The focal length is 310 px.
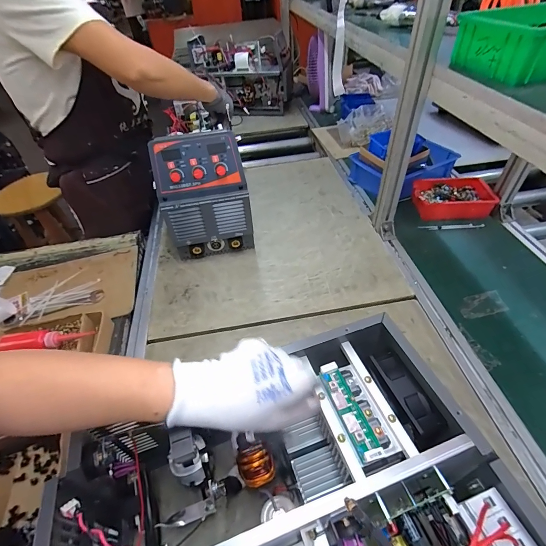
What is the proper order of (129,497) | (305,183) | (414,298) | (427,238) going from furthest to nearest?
(305,183) > (427,238) > (414,298) > (129,497)

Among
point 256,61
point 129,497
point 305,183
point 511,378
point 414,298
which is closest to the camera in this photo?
point 129,497

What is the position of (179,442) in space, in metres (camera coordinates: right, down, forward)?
(-0.123, 0.225, 0.414)

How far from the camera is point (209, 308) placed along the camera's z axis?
0.719m

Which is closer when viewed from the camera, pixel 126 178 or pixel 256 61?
pixel 126 178

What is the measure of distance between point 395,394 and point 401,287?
0.362m

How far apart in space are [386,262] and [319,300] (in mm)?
203

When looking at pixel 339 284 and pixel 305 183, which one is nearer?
pixel 339 284

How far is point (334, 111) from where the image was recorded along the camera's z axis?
1.563 meters

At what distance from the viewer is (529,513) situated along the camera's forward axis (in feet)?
1.028

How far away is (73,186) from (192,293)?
46.6 centimetres

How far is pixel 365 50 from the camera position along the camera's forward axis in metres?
0.864

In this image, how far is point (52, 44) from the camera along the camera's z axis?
0.584 metres

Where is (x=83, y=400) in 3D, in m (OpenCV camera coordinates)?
(-0.168, 0.113, 0.277)

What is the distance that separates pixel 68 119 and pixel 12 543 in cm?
81.9

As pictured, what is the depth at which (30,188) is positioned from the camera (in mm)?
1319

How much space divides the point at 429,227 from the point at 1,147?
2491mm

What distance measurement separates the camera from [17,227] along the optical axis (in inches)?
75.36

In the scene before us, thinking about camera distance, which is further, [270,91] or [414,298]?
[270,91]

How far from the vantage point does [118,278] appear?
77.5 centimetres

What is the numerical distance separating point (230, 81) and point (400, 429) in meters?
1.674

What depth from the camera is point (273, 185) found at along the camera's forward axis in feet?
3.639

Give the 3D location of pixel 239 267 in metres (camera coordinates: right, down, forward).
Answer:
(-0.087, -0.014, 0.813)
